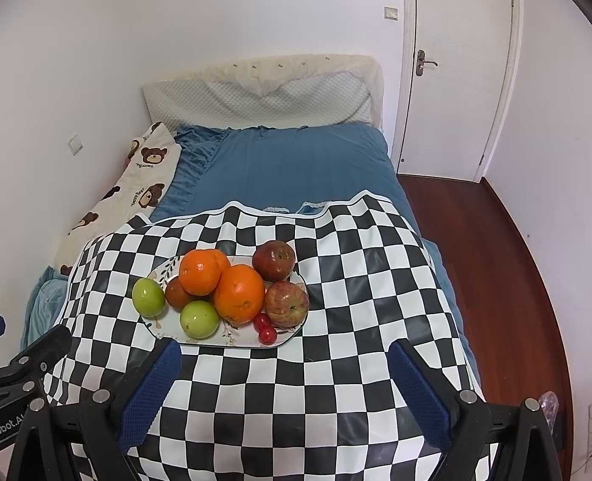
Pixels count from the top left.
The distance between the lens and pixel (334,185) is 44.7in.
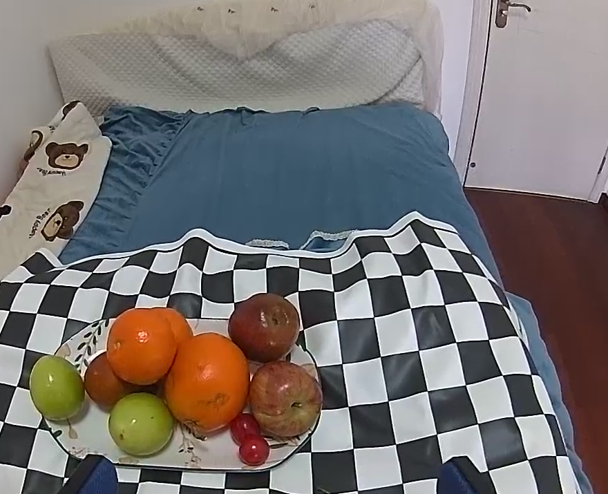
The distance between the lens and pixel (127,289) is 17.9in.
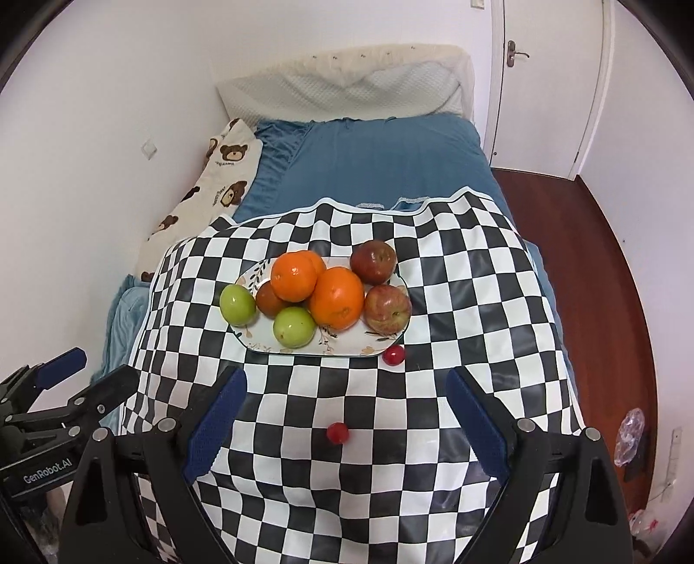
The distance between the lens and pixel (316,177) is 44.0in.
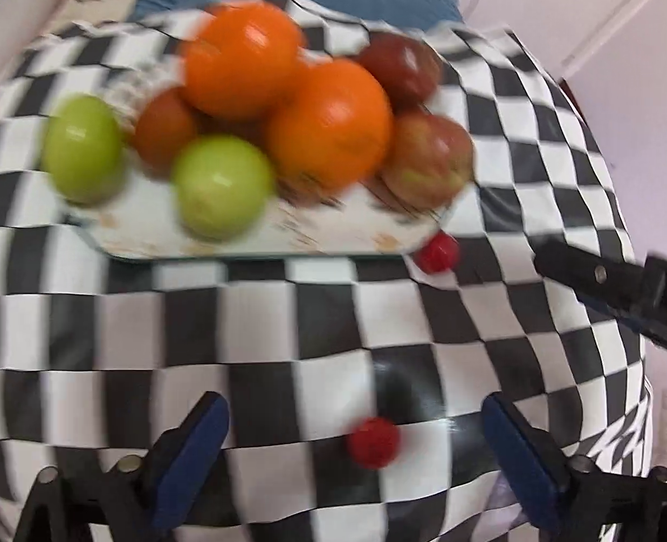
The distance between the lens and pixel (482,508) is 6.3in.
